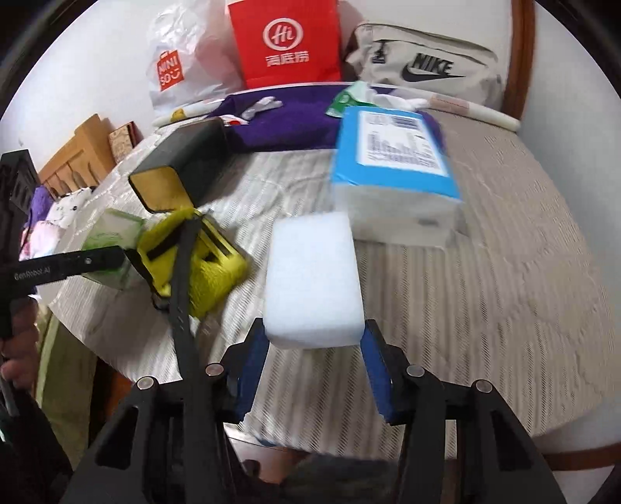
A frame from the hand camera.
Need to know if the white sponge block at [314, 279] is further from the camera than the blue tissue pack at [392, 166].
No
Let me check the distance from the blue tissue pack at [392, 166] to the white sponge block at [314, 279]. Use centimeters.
9.6
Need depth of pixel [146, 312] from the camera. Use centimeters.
16.8
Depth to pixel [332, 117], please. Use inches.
13.0
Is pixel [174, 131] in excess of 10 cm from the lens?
Yes
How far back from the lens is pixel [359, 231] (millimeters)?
178
